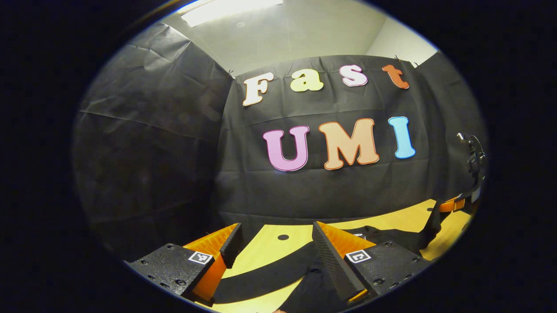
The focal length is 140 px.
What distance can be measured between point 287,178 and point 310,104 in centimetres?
54.1

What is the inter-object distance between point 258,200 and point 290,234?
393 mm

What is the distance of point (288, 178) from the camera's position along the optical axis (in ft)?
2.684

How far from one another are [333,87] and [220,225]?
4.573 ft

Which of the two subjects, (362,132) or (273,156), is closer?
(362,132)

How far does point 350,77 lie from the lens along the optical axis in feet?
2.282

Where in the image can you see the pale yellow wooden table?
(405, 222)

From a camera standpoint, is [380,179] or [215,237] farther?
[380,179]

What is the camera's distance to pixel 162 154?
0.435m

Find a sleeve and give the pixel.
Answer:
(265, 272)

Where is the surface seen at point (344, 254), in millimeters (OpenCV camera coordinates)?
(49, 81, 68)

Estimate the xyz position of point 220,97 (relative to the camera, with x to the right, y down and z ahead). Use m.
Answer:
(-0.445, -0.515, 0.909)

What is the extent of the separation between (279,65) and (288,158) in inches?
33.94

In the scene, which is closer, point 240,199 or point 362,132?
point 362,132

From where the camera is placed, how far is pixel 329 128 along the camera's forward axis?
74.7 centimetres

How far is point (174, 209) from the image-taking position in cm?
46.1

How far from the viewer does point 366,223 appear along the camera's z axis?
1.695 ft

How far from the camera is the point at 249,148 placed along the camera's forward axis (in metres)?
0.945

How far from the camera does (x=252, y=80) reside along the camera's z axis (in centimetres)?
97.9
